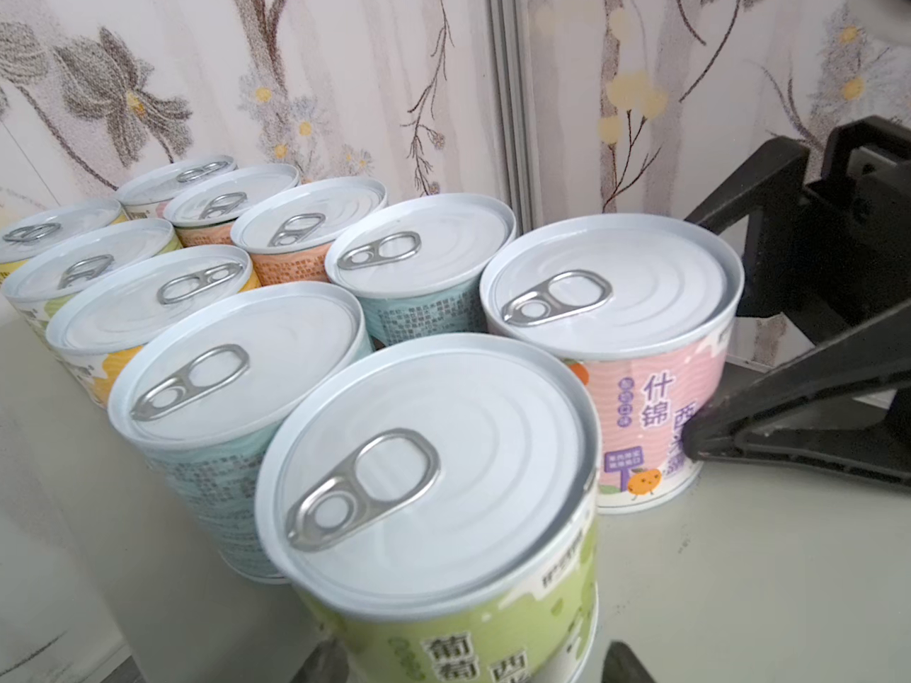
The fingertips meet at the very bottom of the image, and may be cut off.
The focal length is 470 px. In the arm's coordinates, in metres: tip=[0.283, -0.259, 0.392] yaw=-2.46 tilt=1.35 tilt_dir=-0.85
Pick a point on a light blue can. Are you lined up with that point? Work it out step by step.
Light blue can: pixel (408, 260)
Spot straight below the gripper: (469, 660)
Gap right in the image ≈ -0.018 m
Gap up in the image ≈ 0.123 m
Image right, in the arm's axes = (cos(yaw), sin(yaw)) = (cos(-2.46), sin(-2.46)) = (-0.777, -0.630)
Image up, in the arm's axes = (-sin(yaw), cos(yaw)) = (0.630, -0.777)
Move = gap right · image right + gap up · image up = -0.018 · (-0.777, -0.630) + 0.123 · (0.630, -0.777) = (0.091, -0.084) m
Target = tip + move = (0.283, -0.259) + (0.091, -0.084) = (0.374, -0.343) m
Distance to move = √(0.091² + (-0.084)²) = 0.124 m
Lined up (within 0.02 m)? 0.124 ≥ 0.02, so no
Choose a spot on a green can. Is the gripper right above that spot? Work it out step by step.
Green can: pixel (427, 487)
Spot straight below the gripper: (469, 660)
Gap right in the image ≈ -0.005 m
Gap up in the image ≈ 0.022 m
Image right, in the arm's axes = (cos(yaw), sin(yaw)) = (cos(-2.46), sin(-2.46)) = (-0.777, -0.630)
Image up, in the arm's axes = (-sin(yaw), cos(yaw)) = (0.630, -0.777)
Move = gap right · image right + gap up · image up = -0.005 · (-0.777, -0.630) + 0.022 · (0.630, -0.777) = (0.018, -0.014) m
Target = tip + move = (0.283, -0.259) + (0.018, -0.014) = (0.301, -0.273) m
Distance to move = √(0.018² + (-0.014)²) = 0.023 m
Lined up (within 0.02 m)? 0.023 ≥ 0.02, so no
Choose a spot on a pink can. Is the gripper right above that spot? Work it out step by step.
Pink can: pixel (616, 289)
Spot straight below the gripper: (469, 660)
Gap right in the image ≈ 0.049 m
Gap up in the image ≈ 0.087 m
Image right, in the arm's axes = (cos(yaw), sin(yaw)) = (cos(-2.46), sin(-2.46)) = (-0.777, -0.630)
Image up, in the arm's axes = (-sin(yaw), cos(yaw)) = (0.630, -0.777)
Move = gap right · image right + gap up · image up = 0.049 · (-0.777, -0.630) + 0.087 · (0.630, -0.777) = (0.017, -0.098) m
Target = tip + move = (0.283, -0.259) + (0.017, -0.098) = (0.300, -0.357) m
Distance to move = √(0.017² + (-0.098)²) = 0.099 m
Lined up (within 0.02 m)? 0.099 ≥ 0.02, so no
